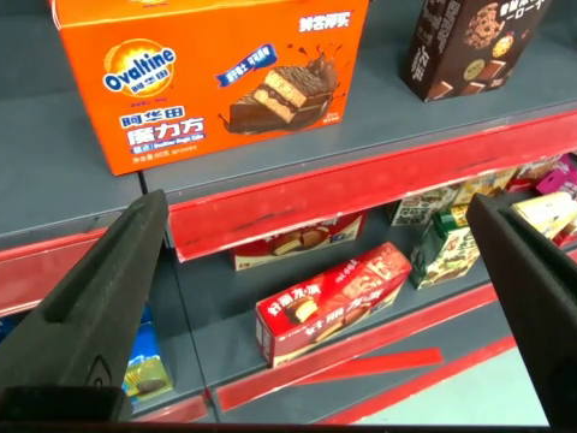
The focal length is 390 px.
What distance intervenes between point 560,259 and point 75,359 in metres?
0.103

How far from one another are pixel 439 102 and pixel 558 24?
233 mm

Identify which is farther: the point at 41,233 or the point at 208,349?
the point at 208,349

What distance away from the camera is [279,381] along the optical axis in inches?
23.12

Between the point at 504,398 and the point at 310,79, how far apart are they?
1.305m

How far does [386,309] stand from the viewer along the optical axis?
24.54 inches

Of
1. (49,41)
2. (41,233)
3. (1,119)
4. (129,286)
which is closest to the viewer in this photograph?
(129,286)

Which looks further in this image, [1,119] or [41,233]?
[1,119]

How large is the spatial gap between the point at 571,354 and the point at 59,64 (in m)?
0.386

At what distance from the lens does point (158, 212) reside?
4.40 inches

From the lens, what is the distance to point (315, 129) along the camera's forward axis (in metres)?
0.293

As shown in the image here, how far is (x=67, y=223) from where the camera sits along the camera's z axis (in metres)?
0.230

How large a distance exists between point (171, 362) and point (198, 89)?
1.481 ft

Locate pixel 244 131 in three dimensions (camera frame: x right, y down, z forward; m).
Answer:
(-0.030, -0.058, 0.269)

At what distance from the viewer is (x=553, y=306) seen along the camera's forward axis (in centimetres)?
8.1

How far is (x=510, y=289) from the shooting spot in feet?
0.322

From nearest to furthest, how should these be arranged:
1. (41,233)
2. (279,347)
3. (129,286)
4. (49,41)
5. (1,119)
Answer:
1. (129,286)
2. (41,233)
3. (1,119)
4. (49,41)
5. (279,347)

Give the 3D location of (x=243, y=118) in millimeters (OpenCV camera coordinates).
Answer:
(-30, -65, 260)

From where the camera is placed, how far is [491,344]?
1019 mm

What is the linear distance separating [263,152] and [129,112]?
0.090 meters

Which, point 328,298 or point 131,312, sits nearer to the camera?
point 131,312

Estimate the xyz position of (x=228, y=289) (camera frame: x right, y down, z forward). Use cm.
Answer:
(-9.6, 11.8, 64.0)

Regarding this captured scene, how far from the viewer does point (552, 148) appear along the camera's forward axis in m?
0.360
